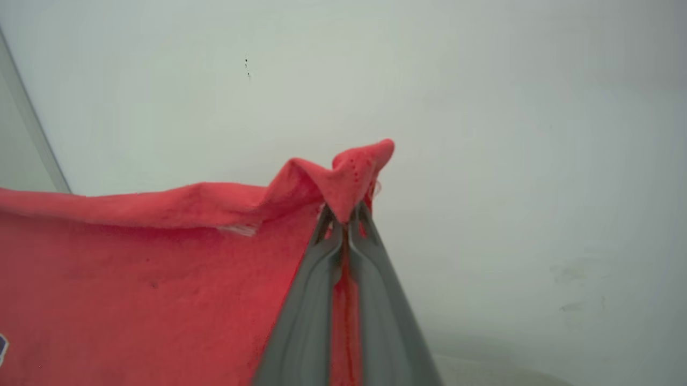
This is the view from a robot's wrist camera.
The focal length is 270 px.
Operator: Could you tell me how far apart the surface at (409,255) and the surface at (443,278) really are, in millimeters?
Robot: 89 mm
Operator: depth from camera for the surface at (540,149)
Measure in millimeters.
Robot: 440 mm
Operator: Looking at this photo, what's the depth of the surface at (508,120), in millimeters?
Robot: 438 mm
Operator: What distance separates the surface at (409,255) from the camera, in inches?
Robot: 22.3 in
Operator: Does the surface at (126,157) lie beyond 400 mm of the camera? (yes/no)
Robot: yes
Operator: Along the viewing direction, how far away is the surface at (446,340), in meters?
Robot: 0.616 m
